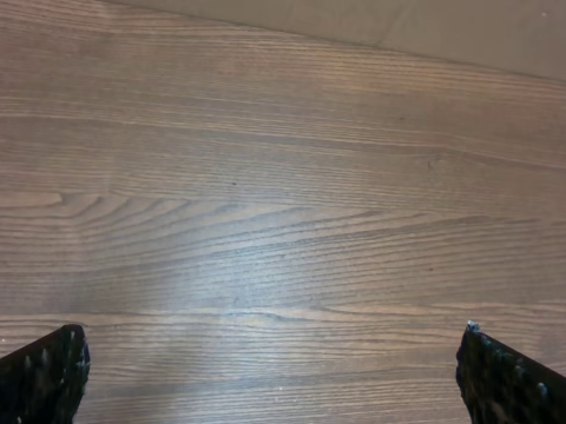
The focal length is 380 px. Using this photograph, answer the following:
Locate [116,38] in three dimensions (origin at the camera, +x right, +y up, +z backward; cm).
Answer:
(-20.4, 21.2, -46.2)

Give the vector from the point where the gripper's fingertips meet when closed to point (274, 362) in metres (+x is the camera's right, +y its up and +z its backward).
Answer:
(-0.008, -0.129, -0.318)

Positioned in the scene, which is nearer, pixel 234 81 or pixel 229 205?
pixel 229 205

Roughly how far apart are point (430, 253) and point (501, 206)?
151 mm

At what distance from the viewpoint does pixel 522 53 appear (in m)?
0.60

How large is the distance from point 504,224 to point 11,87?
651 millimetres

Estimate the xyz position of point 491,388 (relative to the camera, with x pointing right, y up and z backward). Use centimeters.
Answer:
(4.5, -3.8, -8.2)

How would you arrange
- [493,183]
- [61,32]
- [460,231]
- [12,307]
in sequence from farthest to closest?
[493,183] → [460,231] → [61,32] → [12,307]

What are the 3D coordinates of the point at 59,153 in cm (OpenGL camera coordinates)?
(-24.1, 6.3, -40.9)

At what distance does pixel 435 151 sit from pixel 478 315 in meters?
0.23

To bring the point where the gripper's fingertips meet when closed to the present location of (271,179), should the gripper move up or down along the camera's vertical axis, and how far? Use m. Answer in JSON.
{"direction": "up", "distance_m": 0.073}

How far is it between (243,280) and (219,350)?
77mm

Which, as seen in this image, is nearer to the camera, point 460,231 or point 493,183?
point 460,231

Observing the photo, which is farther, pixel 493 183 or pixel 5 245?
pixel 493 183

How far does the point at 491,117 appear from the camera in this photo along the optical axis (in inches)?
23.79

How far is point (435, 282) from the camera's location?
1.625ft

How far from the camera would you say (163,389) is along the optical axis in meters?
0.38

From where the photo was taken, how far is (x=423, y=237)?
508 millimetres

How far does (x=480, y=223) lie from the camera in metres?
0.54

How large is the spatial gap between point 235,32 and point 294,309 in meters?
0.37

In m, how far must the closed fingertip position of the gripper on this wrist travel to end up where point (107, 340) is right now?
0.34

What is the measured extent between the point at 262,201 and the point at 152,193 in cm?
12.5

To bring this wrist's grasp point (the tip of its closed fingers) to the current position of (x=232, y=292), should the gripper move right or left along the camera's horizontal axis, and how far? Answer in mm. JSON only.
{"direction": "left", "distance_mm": 53}

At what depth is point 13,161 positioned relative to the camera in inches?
15.50

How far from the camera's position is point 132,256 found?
40.2 cm

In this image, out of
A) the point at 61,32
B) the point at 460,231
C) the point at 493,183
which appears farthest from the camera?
the point at 493,183

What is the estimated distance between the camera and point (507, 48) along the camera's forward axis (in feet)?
1.94
